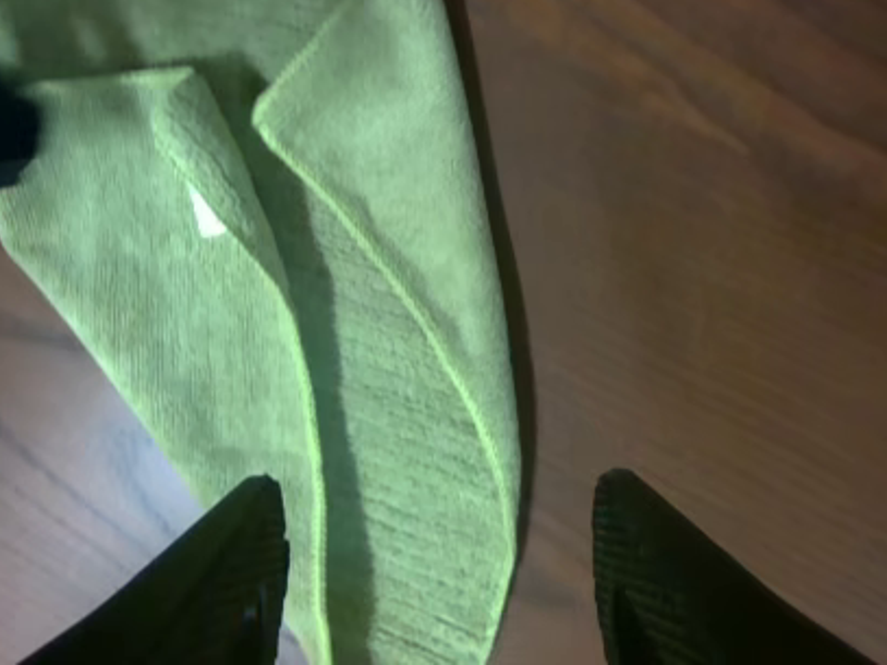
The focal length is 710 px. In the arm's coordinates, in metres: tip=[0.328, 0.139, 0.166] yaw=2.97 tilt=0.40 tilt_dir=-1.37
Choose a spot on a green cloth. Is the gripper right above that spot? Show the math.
Green cloth: pixel (242, 216)
Spot straight below the gripper: (500, 336)
Offset right in the image ≈ -0.099 m
Offset up in the image ≈ 0.044 m
Image right, in the arm's axes = (cos(yaw), sin(yaw)) = (cos(2.97), sin(2.97)) = (-0.985, 0.171)
Image up, in the arm's axes = (-sin(yaw), cos(yaw)) = (-0.171, -0.985)
Move = offset right × image right + offset up × image up = -0.099 × (-0.985, 0.171) + 0.044 × (-0.171, -0.985) = (0.090, -0.060) m
Target = tip + move = (0.328, 0.139) + (0.090, -0.060) = (0.418, 0.079) m
Length of the move = √(0.090² + (-0.060)²) = 0.108 m
Lined up (within 0.02 m)? 0.108 ≥ 0.02, so no
